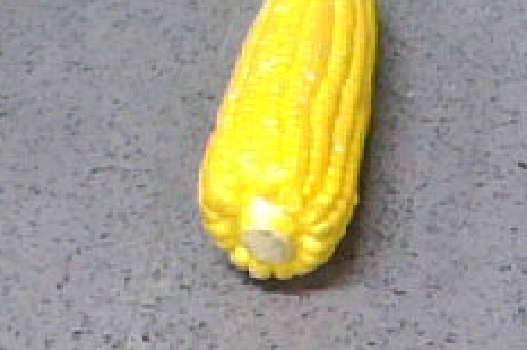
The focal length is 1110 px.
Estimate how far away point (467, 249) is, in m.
0.38
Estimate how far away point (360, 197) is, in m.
0.40
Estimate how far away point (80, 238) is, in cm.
38.4
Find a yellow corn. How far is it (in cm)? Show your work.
Pixel: (283, 147)
Edges: (227, 92), (370, 115)
Apparent span = √((370 − 227)² + (115 − 92)²) = 145 px
Actual span ≈ 4.9 cm
Depth = focal length × actual span / apparent span = 1110 × 4.9 / 145 = 37.5 cm
